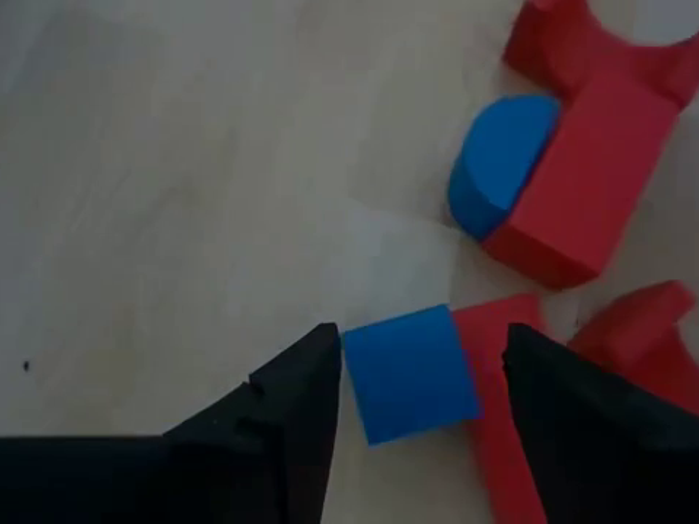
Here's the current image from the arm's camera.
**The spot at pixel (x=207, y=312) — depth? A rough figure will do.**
6 in

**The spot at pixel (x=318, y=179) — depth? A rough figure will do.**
7 in

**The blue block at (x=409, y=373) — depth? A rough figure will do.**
5 in

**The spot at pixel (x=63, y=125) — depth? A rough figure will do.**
7 in

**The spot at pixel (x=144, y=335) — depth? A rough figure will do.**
6 in

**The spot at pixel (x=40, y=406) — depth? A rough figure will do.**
6 in

